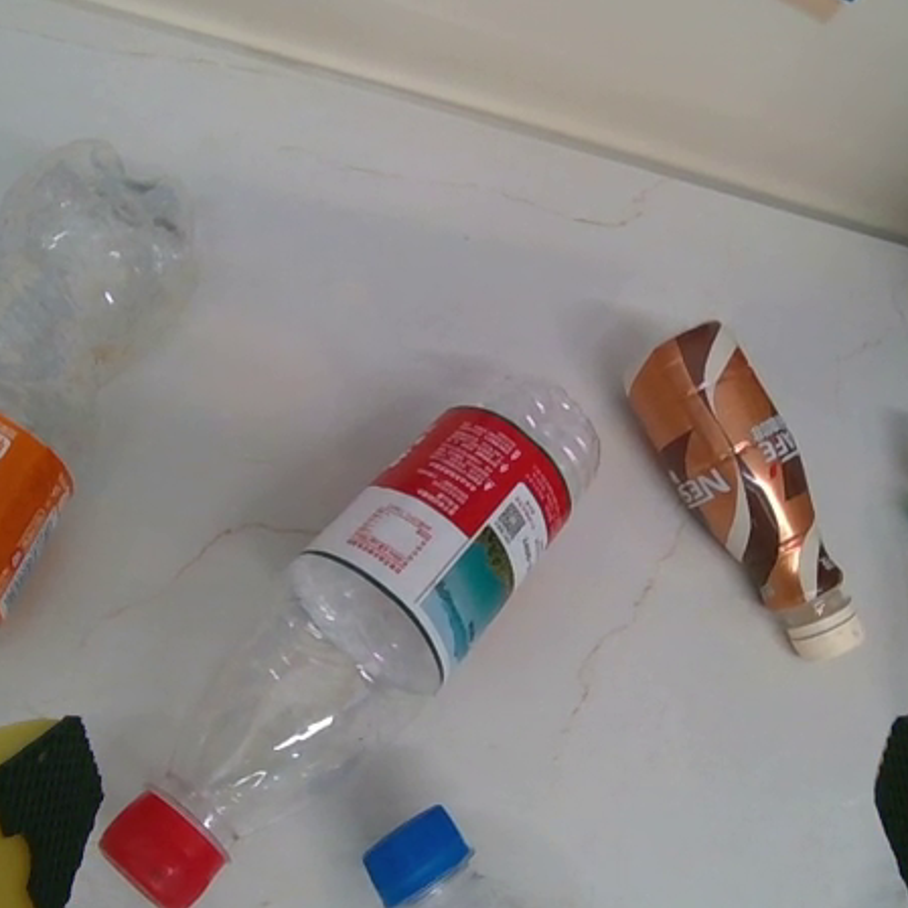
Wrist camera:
Question: A tool is carried from the red-labelled bottle located at (428, 554) straight over to the crushed brown bottle located at (742, 473). Does it head left or right in the picture?
Answer: Right.

Question: If a box is put right beside the crushed brown bottle located at (742, 473) on its right-hand side in the picture, is it horizontally closer to the red-labelled bottle located at (428, 554) than the crushed brown bottle located at (742, 473) is?
Answer: No.

